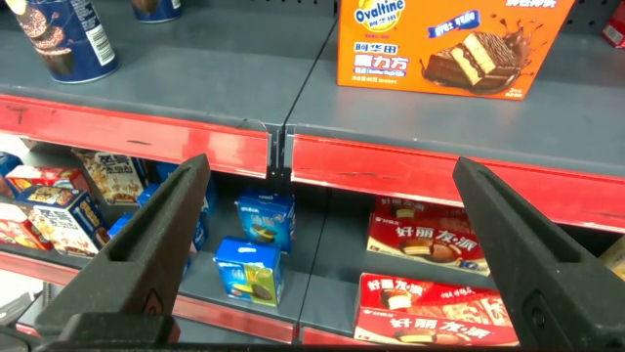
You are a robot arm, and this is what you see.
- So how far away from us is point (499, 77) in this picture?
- 305 millimeters
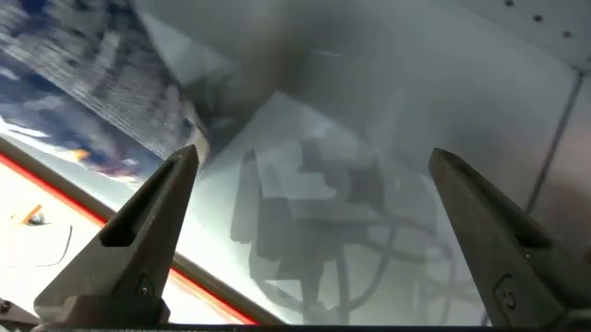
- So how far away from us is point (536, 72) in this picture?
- 277 millimeters
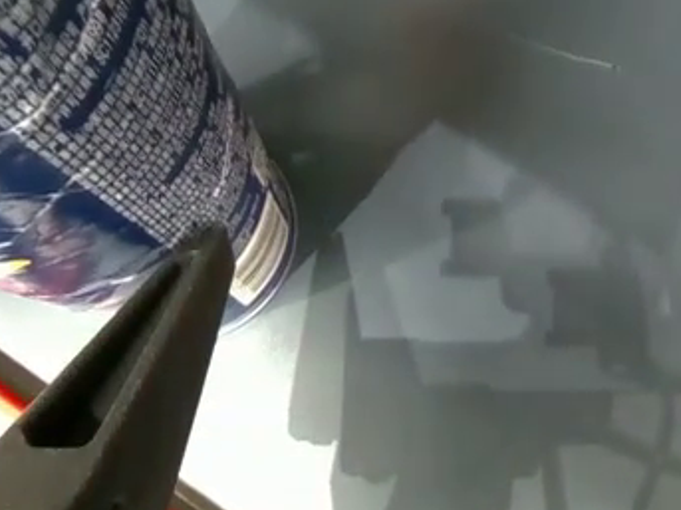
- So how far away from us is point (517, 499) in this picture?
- 190 millimeters
